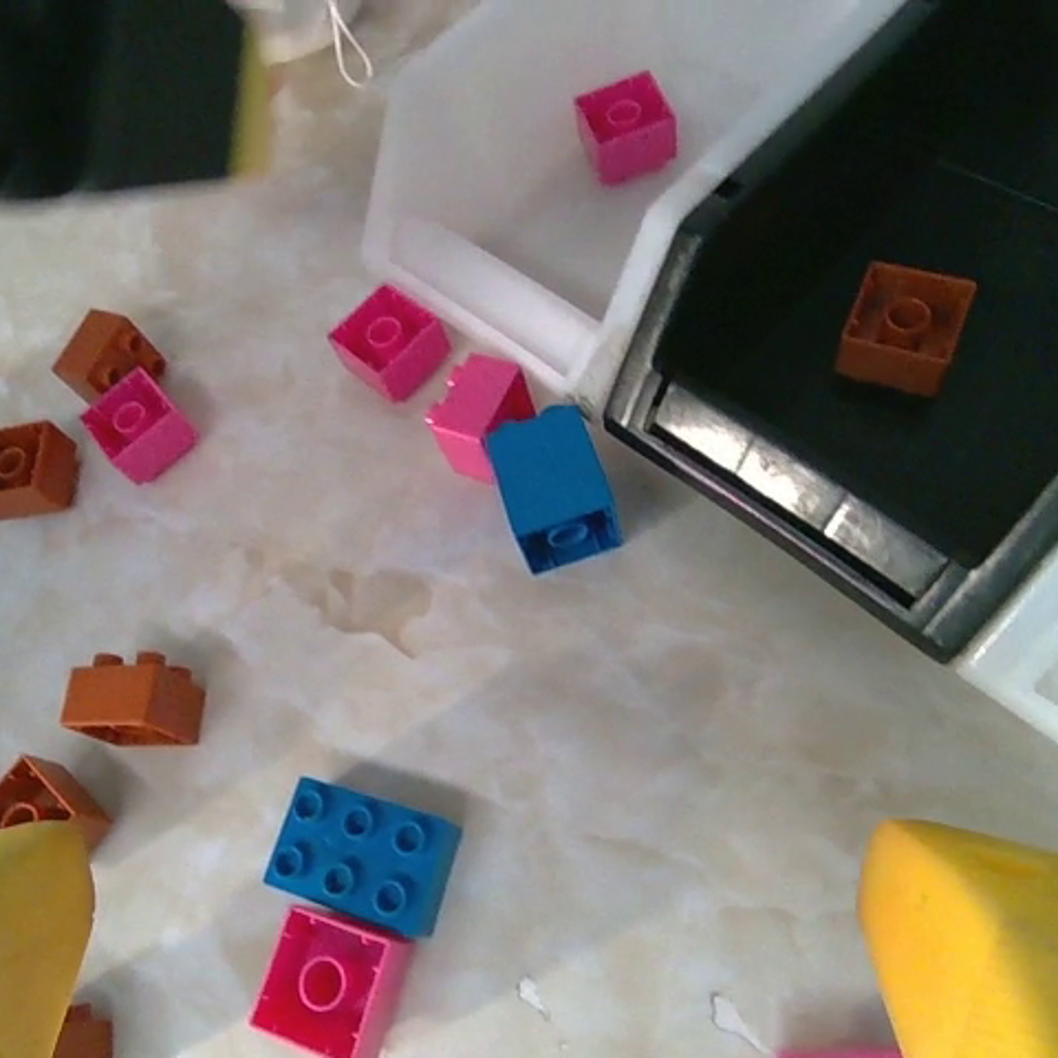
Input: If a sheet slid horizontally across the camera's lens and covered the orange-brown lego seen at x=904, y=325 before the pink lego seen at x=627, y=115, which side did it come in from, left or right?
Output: right
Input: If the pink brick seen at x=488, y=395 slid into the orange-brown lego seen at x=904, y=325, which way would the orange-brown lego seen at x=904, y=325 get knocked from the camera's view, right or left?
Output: right
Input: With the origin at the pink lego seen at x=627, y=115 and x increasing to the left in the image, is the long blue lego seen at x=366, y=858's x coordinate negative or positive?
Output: positive
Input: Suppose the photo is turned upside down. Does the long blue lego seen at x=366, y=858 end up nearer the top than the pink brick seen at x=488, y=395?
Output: yes
